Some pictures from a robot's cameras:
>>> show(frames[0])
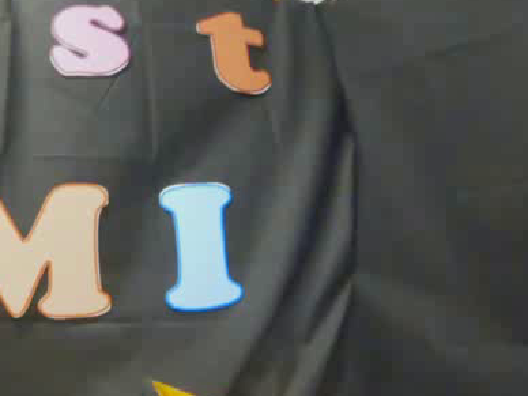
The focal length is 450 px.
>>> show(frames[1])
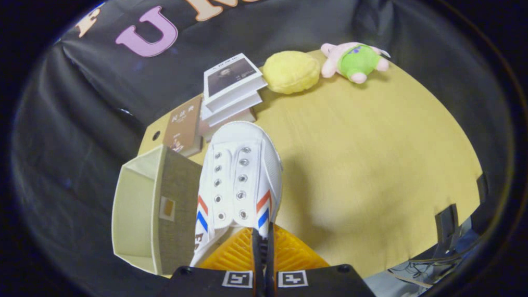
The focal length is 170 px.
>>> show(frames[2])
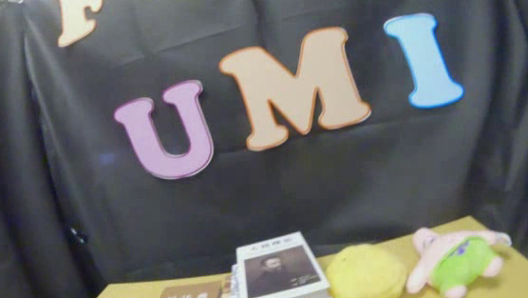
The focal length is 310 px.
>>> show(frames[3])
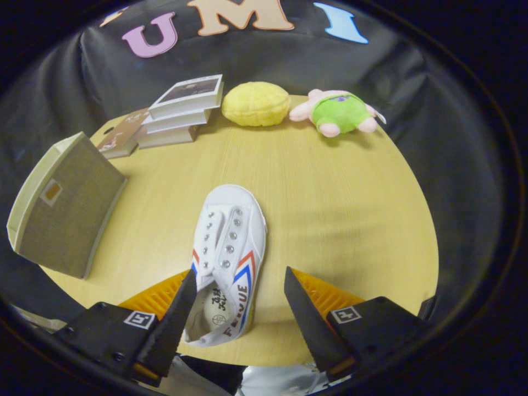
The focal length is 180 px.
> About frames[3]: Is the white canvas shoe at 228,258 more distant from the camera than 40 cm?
no
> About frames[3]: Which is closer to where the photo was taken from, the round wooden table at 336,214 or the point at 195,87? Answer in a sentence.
The round wooden table at 336,214 is the nearer one.
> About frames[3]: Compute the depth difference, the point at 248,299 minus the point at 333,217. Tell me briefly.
-10.6 cm, approximately.
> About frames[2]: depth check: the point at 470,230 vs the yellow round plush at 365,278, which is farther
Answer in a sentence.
The point at 470,230 is further away.
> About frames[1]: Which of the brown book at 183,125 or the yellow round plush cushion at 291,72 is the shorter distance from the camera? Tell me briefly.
Looks like the yellow round plush cushion.
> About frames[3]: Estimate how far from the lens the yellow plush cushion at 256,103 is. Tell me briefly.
Roughly 35.0 cm.
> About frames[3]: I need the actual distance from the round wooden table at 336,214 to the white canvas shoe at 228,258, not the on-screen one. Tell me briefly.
Looks like 18.7 cm.
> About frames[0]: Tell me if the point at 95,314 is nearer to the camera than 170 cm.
yes
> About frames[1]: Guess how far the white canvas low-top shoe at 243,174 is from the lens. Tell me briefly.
15.1 cm, roughly.
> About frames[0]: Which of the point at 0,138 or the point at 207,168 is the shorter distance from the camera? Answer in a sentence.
The nearer one is the point at 0,138.
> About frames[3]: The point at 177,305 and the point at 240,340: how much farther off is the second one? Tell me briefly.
Roughly 8.2 cm.
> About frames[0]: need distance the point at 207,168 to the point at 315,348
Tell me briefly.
~55.4 cm
